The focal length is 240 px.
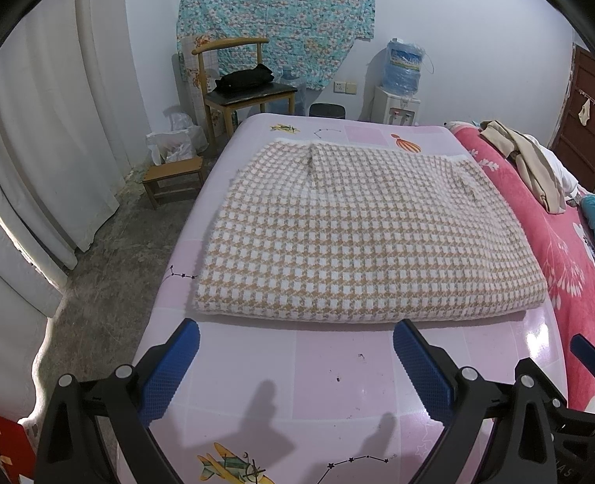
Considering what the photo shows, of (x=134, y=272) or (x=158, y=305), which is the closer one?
(x=158, y=305)

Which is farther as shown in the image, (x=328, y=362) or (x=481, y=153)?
(x=481, y=153)

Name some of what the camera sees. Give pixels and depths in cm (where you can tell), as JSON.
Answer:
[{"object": "water dispenser", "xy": [401, 90]}, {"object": "wooden chair", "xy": [246, 94], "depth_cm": 96.3}, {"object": "tan-and-white houndstooth garment", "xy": [356, 231], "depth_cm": 23.7}, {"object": "pink table", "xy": [324, 369], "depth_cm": 19.2}, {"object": "pink floral blanket", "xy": [559, 243]}, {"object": "low stool", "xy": [174, 168], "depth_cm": 94.8}]

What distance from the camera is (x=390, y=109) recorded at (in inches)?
52.89

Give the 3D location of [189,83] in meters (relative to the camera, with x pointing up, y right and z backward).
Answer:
(1.073, -0.710, -1.234)

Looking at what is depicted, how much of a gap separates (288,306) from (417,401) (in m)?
0.155

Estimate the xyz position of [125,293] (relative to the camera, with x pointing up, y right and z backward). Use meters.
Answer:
(-0.189, -0.664, -0.740)

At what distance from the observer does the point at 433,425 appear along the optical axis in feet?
0.484

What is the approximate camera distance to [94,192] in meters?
0.885

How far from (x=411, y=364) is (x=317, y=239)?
16.4cm

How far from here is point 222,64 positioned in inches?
50.64

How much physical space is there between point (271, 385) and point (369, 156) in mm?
316

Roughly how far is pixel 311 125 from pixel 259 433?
0.581m

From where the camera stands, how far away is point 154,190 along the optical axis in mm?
989

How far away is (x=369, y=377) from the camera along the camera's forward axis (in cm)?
18.5

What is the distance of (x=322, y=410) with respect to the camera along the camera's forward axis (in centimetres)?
16.7

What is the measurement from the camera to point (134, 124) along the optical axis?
1.070m

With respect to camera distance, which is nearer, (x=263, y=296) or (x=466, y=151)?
(x=263, y=296)
